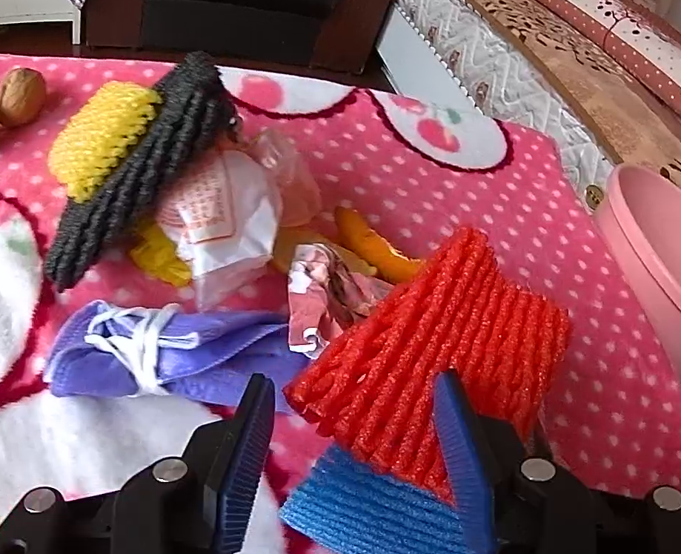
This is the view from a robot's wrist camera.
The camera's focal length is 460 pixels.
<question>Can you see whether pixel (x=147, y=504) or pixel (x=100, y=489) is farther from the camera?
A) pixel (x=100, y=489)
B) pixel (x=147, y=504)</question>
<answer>A</answer>
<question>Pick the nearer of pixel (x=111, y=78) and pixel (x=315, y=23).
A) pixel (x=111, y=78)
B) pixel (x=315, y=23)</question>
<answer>A</answer>
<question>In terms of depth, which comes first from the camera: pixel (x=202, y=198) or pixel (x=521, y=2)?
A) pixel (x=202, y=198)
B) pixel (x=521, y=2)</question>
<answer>A</answer>
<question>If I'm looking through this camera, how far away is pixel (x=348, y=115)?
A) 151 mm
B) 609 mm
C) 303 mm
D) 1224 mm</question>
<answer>C</answer>
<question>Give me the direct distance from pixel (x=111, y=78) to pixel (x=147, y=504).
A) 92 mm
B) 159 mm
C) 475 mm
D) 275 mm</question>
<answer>D</answer>
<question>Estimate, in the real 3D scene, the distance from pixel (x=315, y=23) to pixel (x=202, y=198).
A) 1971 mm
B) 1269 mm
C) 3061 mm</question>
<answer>B</answer>
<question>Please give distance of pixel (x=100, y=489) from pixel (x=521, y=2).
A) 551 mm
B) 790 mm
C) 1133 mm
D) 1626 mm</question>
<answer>C</answer>
